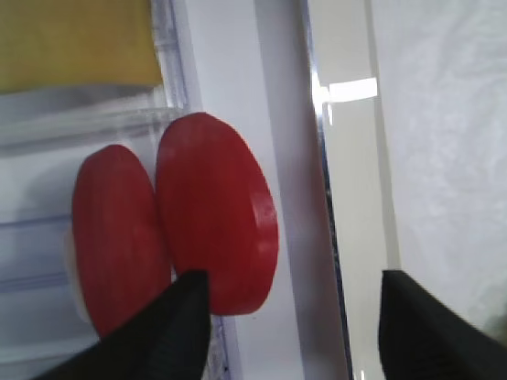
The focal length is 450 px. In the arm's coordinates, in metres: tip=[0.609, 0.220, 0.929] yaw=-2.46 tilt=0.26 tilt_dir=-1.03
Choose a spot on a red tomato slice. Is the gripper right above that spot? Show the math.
Red tomato slice: pixel (214, 200)
Spot straight below the gripper: (286, 229)
Offset right in the image ≈ -0.027 m
Offset up in the image ≈ 0.022 m
Image right, in the arm's axes = (cos(yaw), sin(yaw)) = (cos(-2.46), sin(-2.46)) = (-0.777, -0.630)
Image up, in the arm's axes = (-sin(yaw), cos(yaw)) = (0.630, -0.777)
Move = offset right * image right + offset up * image up = -0.027 * (-0.777, -0.630) + 0.022 * (0.630, -0.777) = (0.035, 0.000) m
Target = tip + move = (0.609, 0.220) + (0.035, 0.000) = (0.644, 0.220) m
Distance to move = sqrt(0.035^2 + 0.000^2) = 0.035 m
Lined up (within 0.02 m)? 0.035 >= 0.02, so no
